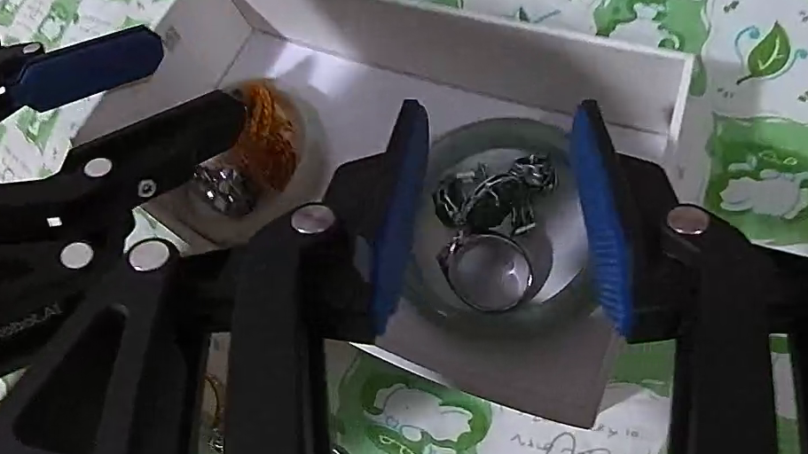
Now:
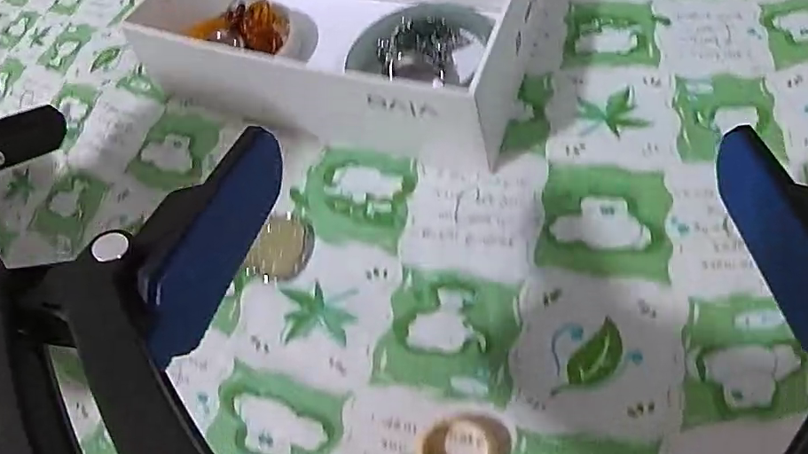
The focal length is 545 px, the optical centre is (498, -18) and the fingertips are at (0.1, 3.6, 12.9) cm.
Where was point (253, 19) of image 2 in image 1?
[253, 121]
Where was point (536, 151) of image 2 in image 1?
[656, 389]
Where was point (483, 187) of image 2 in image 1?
[580, 436]
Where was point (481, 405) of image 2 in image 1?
out of view
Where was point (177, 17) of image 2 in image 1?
[153, 107]
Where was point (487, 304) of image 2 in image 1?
out of view
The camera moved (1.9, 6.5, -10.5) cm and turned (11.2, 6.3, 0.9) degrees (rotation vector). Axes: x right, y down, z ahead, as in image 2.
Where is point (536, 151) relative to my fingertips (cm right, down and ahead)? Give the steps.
Match in image 1: (656, 389)
Lens distortion: too large to triangulate
Depth by eye ~ 19.8 cm
Right of the camera ~ 1.4 cm
Down from the camera ~ 6.4 cm
From the fingertips = (right, down, depth) - fingertips = (1.4, 6.4, 19.8) - (0.1, 3.6, 12.9) = (1.3, 2.8, 6.9) cm
Between the fingers? no
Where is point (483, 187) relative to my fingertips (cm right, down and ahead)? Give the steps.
Match in image 1: (580, 436)
Lens distortion: too large to triangulate
Depth by eye ~ 18.7 cm
Right of the camera ~ -0.5 cm
Down from the camera ~ 7.4 cm
From the fingertips = (right, down, depth) - fingertips = (-0.5, 7.4, 18.7) - (0.1, 3.6, 12.9) = (-0.6, 3.8, 5.8) cm
Between the fingers? no
